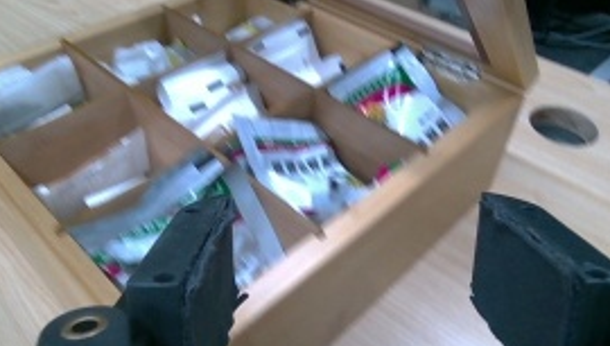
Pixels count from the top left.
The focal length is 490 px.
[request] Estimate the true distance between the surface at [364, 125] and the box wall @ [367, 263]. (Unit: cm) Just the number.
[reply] 6.9
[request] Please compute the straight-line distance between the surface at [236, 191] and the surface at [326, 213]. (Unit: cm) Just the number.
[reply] 4.0
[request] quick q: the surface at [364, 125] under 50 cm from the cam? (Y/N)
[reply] Y
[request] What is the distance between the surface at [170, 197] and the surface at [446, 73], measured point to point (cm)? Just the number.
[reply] 16.8
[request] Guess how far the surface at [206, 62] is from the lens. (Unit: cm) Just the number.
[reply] 28.5
